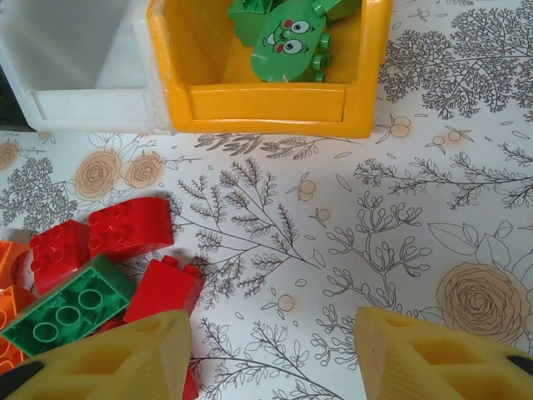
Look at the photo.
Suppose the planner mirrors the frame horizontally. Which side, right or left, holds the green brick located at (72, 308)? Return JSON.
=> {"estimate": "right"}
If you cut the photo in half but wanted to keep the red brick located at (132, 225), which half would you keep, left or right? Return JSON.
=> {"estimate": "left"}
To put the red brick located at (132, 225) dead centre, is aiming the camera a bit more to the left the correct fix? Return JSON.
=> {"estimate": "yes"}
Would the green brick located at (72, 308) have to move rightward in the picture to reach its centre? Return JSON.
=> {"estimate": "yes"}
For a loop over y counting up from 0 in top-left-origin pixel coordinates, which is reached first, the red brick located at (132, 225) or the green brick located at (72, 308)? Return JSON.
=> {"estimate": "the red brick"}
